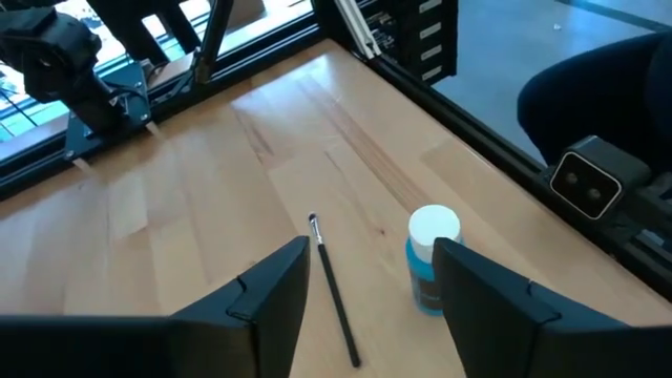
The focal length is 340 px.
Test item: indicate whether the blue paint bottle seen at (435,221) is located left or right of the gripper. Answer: right
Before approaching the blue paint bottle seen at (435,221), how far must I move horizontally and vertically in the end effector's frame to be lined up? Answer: right: 4.1 centimetres; down: 2.1 centimetres
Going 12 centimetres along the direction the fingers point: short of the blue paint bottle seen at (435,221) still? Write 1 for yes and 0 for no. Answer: 0
